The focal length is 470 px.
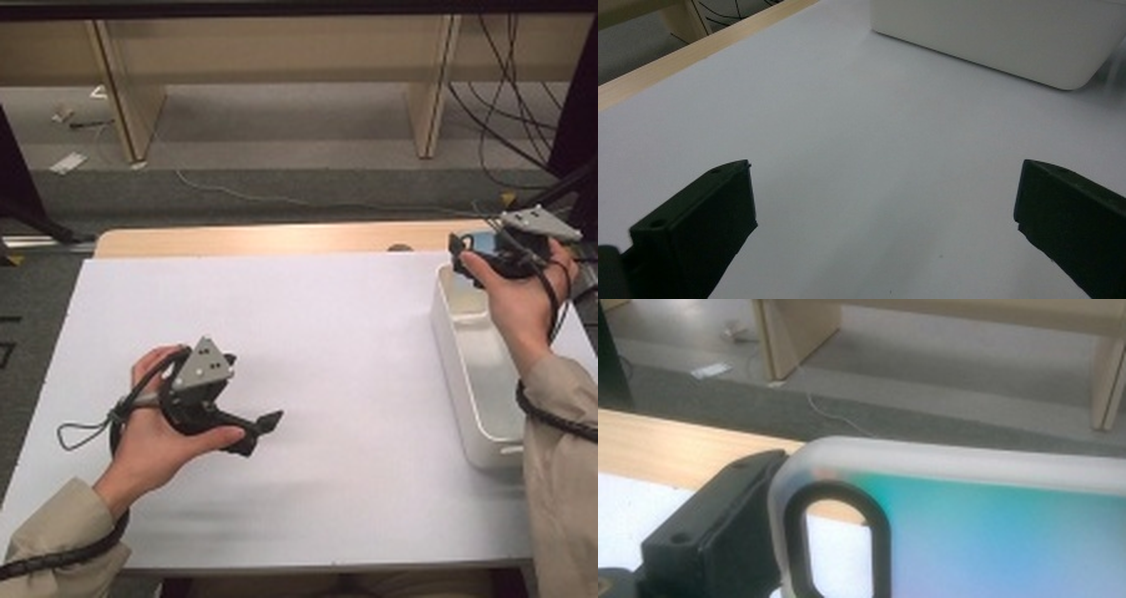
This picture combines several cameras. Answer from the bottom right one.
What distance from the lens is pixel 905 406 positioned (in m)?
1.656

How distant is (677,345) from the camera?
2127mm

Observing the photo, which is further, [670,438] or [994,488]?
[670,438]

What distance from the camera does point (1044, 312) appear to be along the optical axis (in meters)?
1.361

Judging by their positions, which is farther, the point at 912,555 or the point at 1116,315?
the point at 1116,315

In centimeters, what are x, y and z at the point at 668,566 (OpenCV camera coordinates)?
(-2.8, 1.7, 7.2)

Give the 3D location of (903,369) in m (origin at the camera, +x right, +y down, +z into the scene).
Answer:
(0.168, -0.316, 1.876)

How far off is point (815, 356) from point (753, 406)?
423 millimetres

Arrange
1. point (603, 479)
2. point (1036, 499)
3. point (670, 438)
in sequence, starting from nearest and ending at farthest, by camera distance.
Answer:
point (1036, 499) < point (603, 479) < point (670, 438)

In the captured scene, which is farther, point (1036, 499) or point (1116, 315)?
point (1116, 315)

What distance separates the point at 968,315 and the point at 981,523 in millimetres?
1479

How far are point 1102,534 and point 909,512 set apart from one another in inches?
1.23

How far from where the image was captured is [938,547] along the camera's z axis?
0.079 m

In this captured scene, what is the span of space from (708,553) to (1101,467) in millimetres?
61

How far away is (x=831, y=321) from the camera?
210.7cm

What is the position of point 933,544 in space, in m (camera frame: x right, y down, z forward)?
(0.012, 0.016, 0.079)

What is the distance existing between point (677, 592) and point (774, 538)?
0.018m

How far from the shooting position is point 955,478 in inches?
2.88

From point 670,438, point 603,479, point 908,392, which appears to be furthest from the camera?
point 908,392

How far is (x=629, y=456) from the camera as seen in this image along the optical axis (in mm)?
414

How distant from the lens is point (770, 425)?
5.215 feet

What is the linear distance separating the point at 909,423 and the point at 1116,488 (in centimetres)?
150.3

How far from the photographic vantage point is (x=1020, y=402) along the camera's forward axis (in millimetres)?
1648
